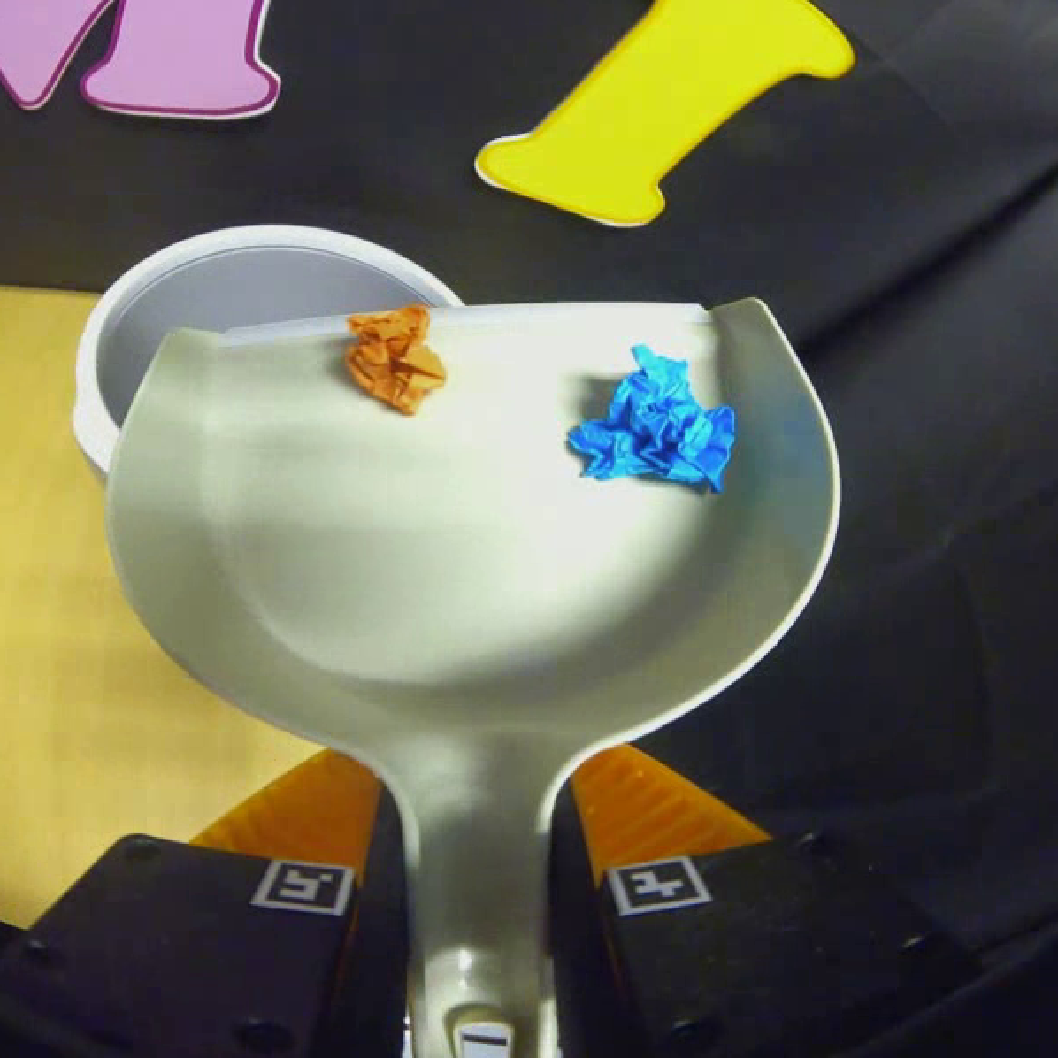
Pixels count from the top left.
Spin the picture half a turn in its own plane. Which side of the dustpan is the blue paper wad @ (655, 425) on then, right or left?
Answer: Left
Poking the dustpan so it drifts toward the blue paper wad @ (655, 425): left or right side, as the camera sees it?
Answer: Left
